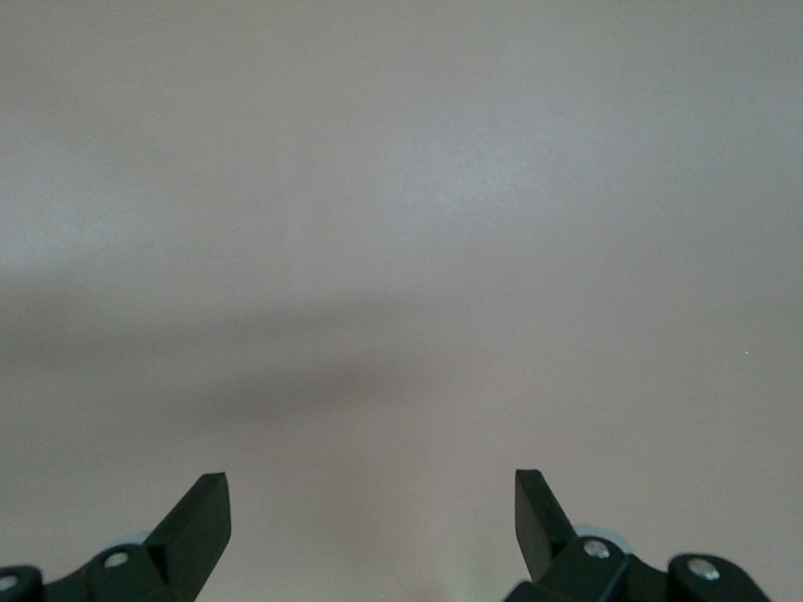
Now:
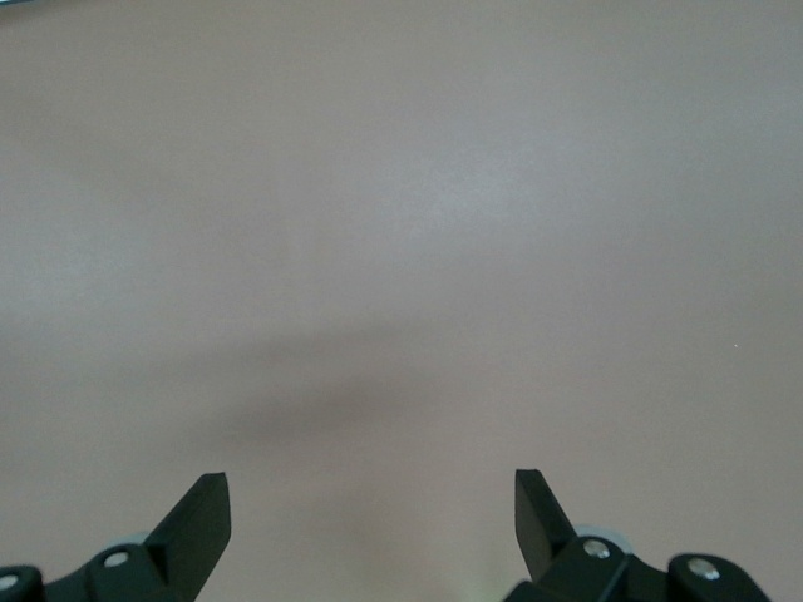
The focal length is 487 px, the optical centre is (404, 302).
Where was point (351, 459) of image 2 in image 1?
[345, 450]
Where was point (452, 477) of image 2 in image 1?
[447, 471]
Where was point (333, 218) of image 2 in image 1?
[334, 201]
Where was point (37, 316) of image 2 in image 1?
[21, 291]
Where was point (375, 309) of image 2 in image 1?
[375, 297]
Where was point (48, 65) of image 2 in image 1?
[33, 23]
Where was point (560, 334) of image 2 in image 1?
[565, 330]
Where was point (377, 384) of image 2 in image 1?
[374, 374]
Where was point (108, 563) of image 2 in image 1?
on the gripper
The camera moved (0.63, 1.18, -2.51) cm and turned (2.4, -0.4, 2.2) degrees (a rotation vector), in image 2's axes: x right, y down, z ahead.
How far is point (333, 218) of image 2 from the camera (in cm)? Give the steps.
In image 1: (334, 201)
Lens distortion: small
Corrected for the turn = (334, 201) rotated by (-2.4, 0.4, -2.2) degrees = (335, 225)
Shift in y = 225 − 218 = 7 px, too small to triangulate
Depth by eye ≈ 63.7 cm
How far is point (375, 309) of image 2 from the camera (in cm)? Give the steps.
In image 1: (375, 297)
Lens distortion: small
Corrected for the turn = (375, 297) rotated by (-2.4, 0.4, -2.2) degrees = (379, 318)
Shift in y = 318 − 309 = 9 px, too small to triangulate
Depth by eye ≈ 65.0 cm
